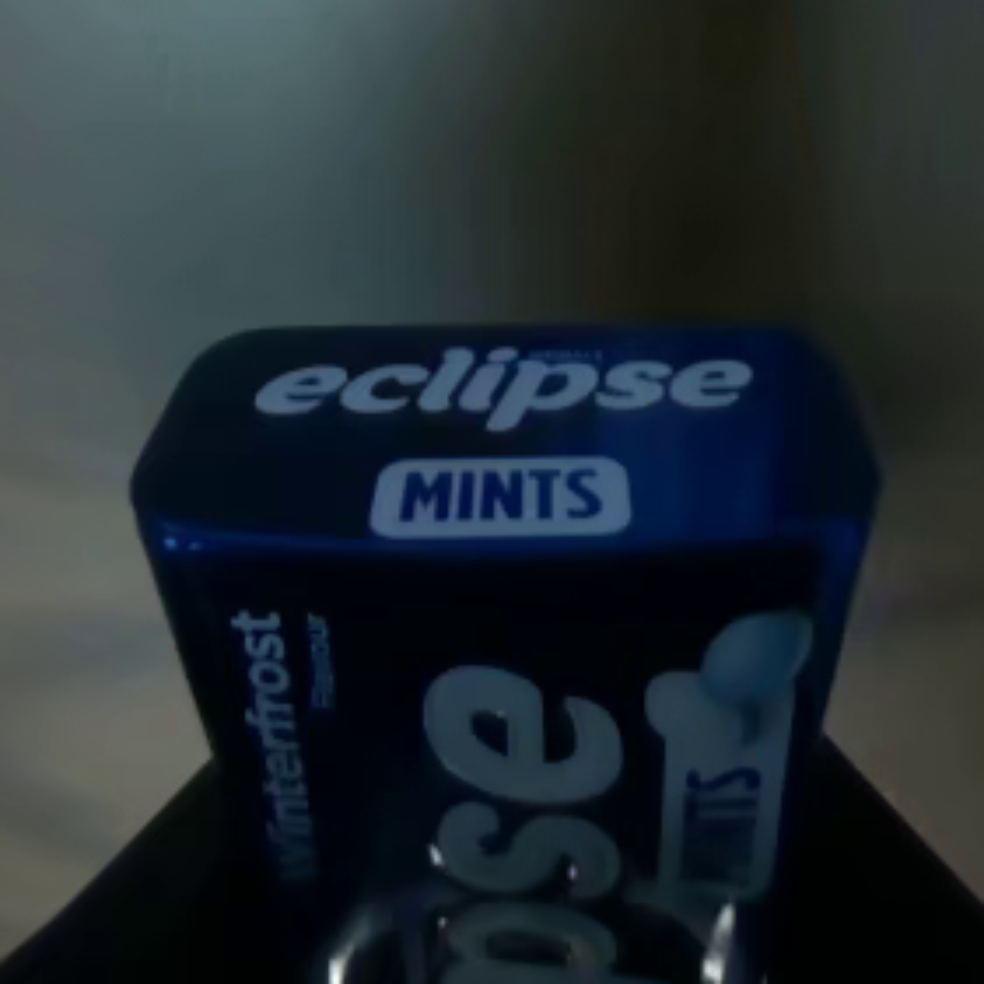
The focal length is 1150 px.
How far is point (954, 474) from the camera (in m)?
0.165
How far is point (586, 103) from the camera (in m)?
0.150
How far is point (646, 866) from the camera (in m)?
0.062
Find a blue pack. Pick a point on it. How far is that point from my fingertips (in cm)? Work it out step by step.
Where the fingertips would meet: at (558, 721), depth ≈ 9.9 cm
Blue pack: at (502, 530), depth ≈ 5.4 cm
Ahead = object depth - fingertip depth = 5.4 - 9.9 = -4.5 cm
Right of the fingertips ≈ -0.3 cm
Down from the fingertips ≈ -2.3 cm
Total distance = √(ahead² + right² + down²) = √((-4.5)² + (-0.3)² + (-2.3)²) = 5.1 cm
